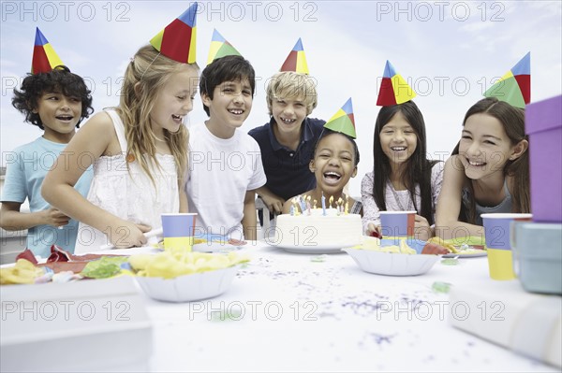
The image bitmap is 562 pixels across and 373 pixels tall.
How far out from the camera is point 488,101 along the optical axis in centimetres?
158

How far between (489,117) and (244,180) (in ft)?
3.47

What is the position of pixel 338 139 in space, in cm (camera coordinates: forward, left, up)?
(201, -27, 22)

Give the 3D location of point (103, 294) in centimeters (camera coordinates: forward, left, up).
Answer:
(45, 19, -12)

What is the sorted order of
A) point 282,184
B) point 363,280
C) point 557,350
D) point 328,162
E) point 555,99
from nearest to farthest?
1. point 557,350
2. point 555,99
3. point 363,280
4. point 328,162
5. point 282,184

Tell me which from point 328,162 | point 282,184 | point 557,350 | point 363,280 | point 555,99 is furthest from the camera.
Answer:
point 282,184

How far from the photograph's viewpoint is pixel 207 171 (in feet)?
6.30

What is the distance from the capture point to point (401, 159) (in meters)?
1.87

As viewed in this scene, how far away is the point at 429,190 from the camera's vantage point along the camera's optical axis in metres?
1.85

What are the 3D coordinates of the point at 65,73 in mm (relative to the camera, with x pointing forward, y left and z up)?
(2018, 1030, 541)

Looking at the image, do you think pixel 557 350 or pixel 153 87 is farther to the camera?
pixel 153 87

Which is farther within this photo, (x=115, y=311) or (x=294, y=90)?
(x=294, y=90)

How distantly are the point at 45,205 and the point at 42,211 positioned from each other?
0.57 ft

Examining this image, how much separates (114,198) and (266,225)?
121cm

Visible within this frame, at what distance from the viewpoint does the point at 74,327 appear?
0.37m

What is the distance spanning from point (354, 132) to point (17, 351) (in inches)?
71.5

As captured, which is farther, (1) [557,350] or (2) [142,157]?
(2) [142,157]

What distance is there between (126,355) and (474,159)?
1.44 metres

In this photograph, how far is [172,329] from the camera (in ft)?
1.59

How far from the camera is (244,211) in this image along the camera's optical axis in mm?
2170

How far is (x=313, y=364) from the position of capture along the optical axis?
1.29 feet

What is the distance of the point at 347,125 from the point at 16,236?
2321 mm

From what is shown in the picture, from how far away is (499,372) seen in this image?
37 cm
